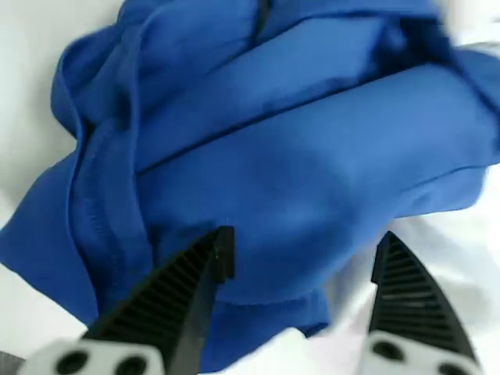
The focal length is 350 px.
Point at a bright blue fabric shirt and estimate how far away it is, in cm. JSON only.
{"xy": [297, 157], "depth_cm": 12.3}
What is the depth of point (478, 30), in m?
0.159
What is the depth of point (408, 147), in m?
0.128
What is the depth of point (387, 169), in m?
0.129
